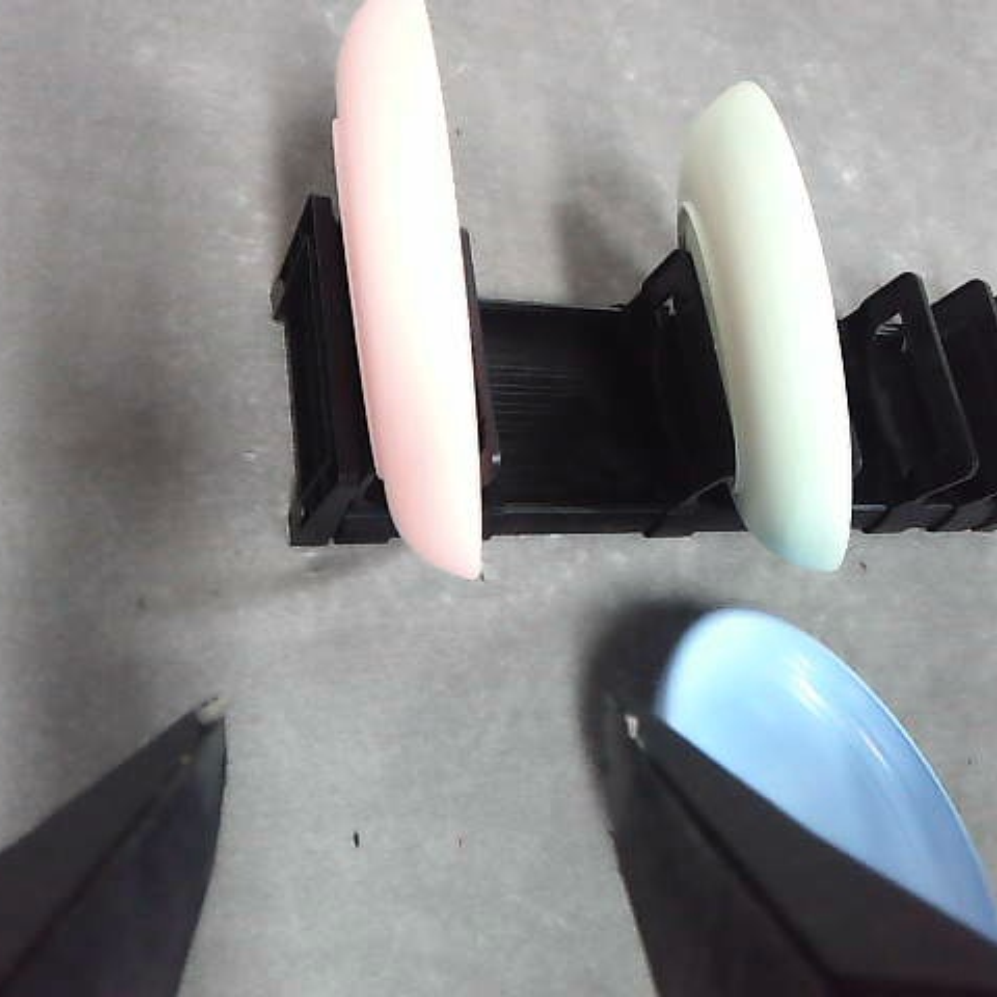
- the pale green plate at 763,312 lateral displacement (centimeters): right: 11.3
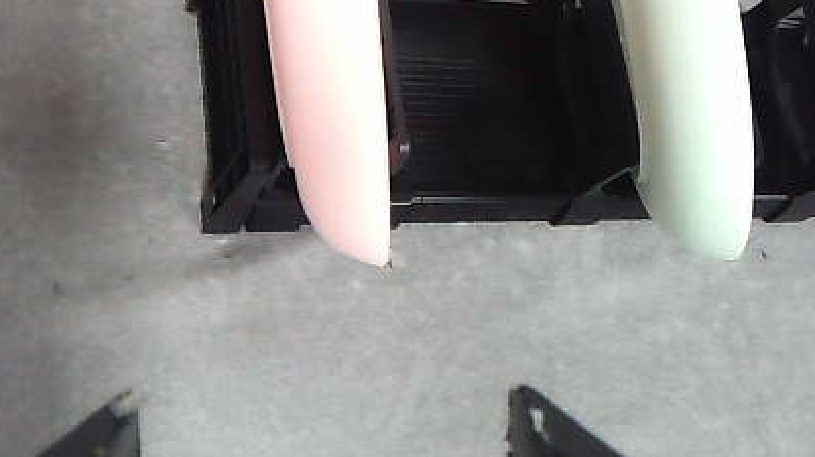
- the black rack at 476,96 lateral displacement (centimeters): right: 7.3
